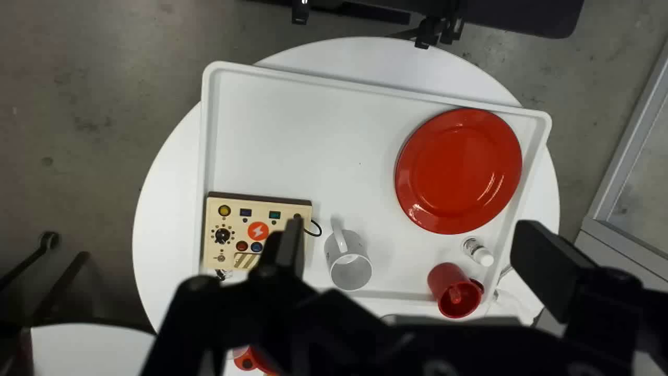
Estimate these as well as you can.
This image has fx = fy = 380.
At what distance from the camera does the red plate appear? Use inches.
approximately 30 inches
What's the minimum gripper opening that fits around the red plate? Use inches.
approximately 10 inches
